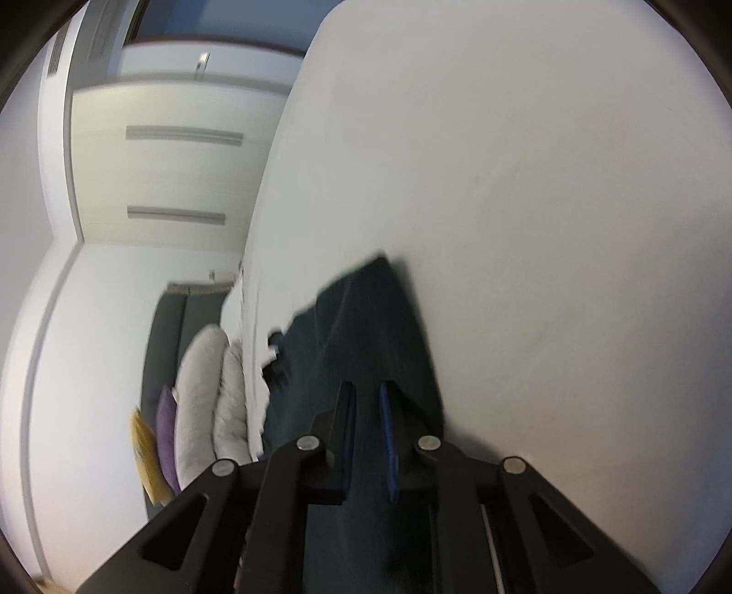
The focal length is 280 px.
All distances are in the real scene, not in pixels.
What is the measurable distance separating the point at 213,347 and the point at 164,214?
1865 mm

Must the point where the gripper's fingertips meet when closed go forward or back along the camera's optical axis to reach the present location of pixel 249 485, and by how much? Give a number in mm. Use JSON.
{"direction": "back", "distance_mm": 72}

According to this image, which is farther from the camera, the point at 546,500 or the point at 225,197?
the point at 225,197

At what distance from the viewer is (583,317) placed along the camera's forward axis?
51mm

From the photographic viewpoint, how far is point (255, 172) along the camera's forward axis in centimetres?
204.8

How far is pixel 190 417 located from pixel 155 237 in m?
2.194

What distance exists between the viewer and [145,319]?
1727 mm

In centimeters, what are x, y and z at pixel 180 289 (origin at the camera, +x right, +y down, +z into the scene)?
(-148.7, -15.8, 185.4)

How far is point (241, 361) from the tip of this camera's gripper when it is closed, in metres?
1.092

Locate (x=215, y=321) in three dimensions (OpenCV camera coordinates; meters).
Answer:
(-1.074, 0.089, 1.766)

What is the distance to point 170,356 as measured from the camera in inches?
57.90

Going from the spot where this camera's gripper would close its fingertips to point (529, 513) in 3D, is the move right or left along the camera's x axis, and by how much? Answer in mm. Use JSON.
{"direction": "right", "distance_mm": 35}

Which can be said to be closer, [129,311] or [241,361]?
[241,361]

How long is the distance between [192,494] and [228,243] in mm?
2802

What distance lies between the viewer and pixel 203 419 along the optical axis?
81.6 centimetres

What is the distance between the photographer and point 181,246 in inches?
88.38

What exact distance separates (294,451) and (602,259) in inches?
3.62

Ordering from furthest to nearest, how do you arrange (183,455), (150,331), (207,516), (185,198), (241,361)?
(185,198)
(150,331)
(241,361)
(183,455)
(207,516)

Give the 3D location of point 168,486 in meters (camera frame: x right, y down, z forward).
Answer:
(-0.774, 0.688, 0.706)

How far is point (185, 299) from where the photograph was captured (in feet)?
5.911

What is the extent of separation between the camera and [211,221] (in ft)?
7.233

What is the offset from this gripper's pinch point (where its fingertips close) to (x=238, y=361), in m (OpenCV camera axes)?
(-0.537, 0.179, 0.928)

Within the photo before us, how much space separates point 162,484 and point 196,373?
494mm

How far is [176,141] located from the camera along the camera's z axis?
1.565 meters

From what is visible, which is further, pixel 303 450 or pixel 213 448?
pixel 213 448

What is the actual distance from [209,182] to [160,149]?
0.582 metres

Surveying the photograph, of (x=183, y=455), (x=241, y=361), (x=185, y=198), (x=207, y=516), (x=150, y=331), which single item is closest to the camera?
(x=207, y=516)
